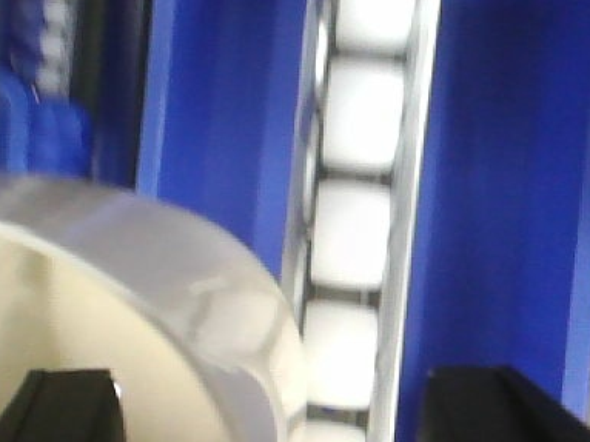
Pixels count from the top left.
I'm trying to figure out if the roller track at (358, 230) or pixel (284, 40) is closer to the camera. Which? The roller track at (358, 230)
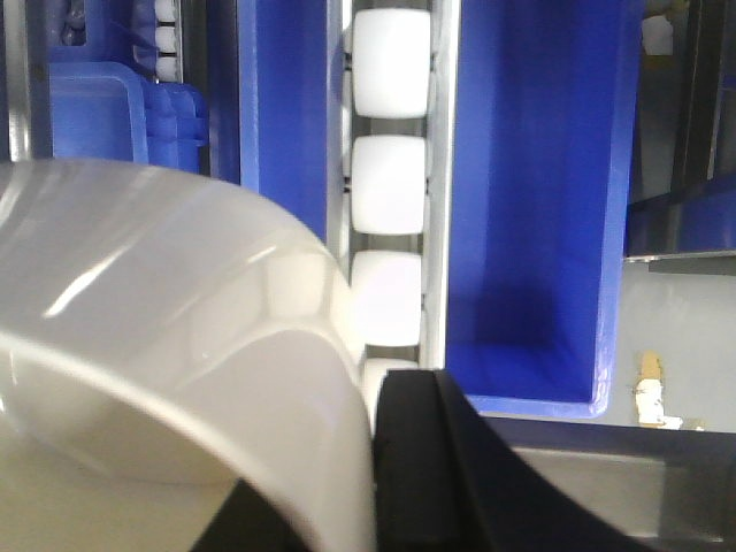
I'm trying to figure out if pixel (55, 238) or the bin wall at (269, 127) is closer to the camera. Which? Pixel (55, 238)
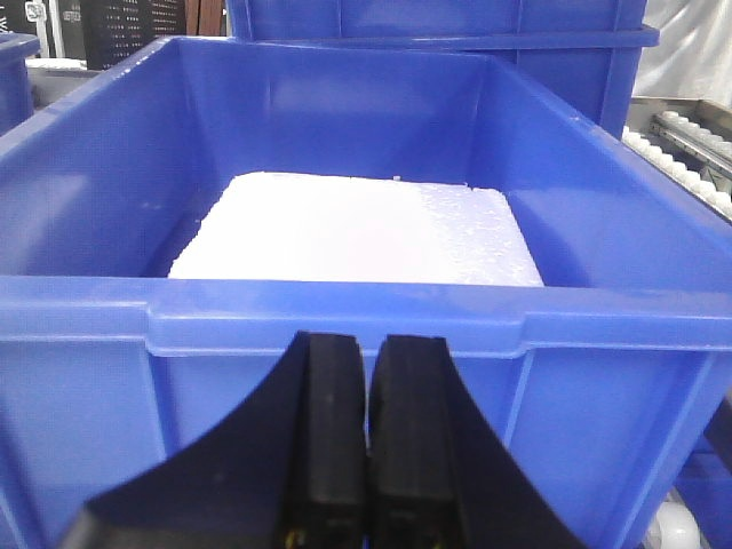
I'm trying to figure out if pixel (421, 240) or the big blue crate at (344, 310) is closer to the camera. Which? The big blue crate at (344, 310)
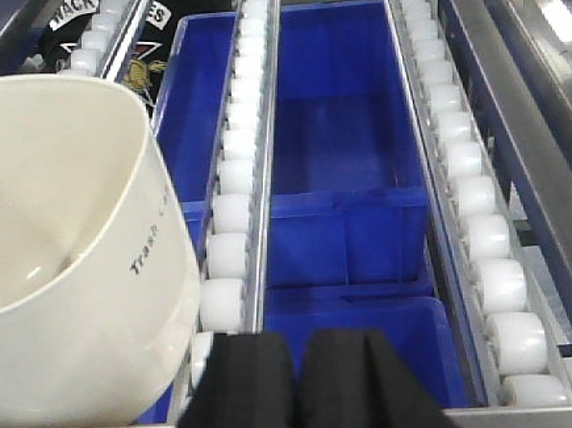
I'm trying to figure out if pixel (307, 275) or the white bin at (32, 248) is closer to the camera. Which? The white bin at (32, 248)
